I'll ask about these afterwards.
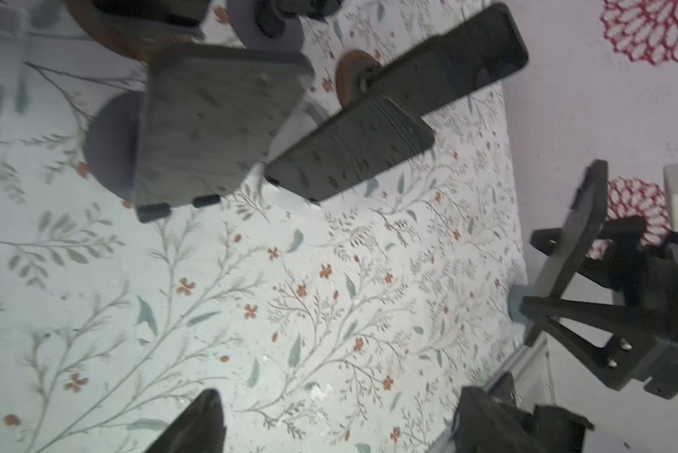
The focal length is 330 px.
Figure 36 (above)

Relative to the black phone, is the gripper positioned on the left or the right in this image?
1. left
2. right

1

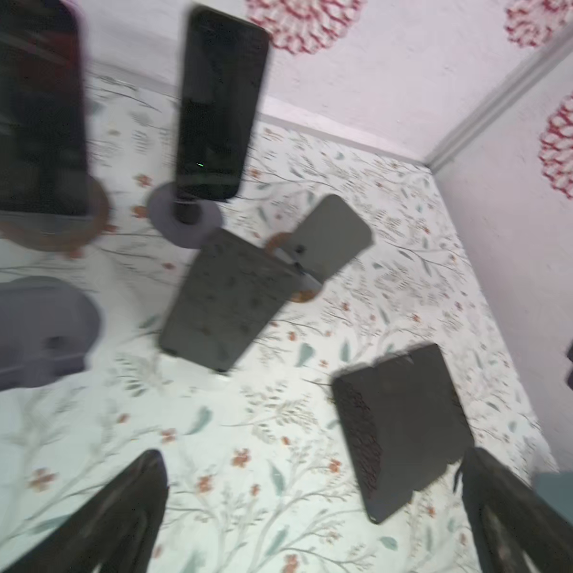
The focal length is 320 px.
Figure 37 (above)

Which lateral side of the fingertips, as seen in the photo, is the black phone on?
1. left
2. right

1

